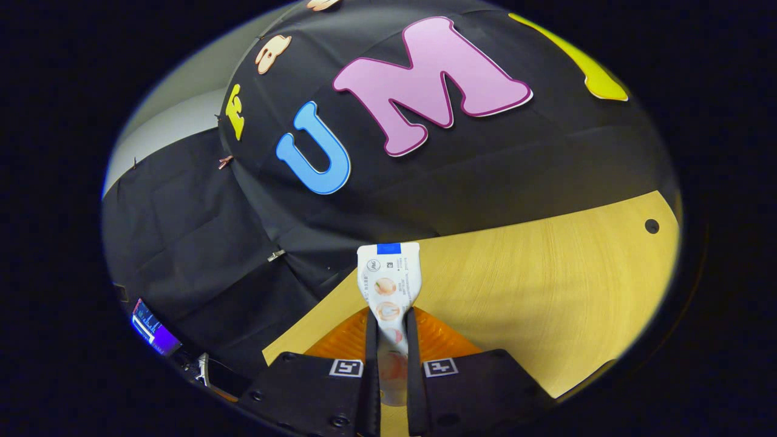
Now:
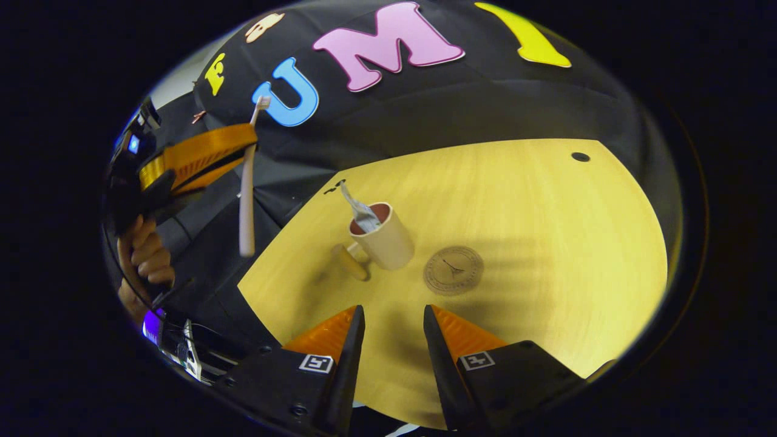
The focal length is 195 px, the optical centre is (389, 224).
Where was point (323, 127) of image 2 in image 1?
[360, 198]
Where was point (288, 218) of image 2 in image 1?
[327, 289]
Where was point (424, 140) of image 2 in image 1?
[482, 216]
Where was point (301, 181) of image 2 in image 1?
[338, 252]
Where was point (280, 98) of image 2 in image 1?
[306, 157]
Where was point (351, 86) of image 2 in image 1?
[389, 148]
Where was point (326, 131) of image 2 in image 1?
[363, 203]
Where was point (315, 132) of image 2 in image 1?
[351, 202]
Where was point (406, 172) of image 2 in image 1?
[462, 260]
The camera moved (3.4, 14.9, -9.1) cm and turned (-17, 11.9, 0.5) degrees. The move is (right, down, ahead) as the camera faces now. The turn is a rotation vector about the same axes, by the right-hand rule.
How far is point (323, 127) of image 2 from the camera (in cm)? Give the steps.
Match in image 1: (360, 198)
Lens distortion: too large to triangulate
Depth by eye ≈ 63.0 cm
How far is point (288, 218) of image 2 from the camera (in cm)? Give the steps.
Match in image 1: (327, 289)
Lens distortion: too large to triangulate
Depth by eye ≈ 104.3 cm
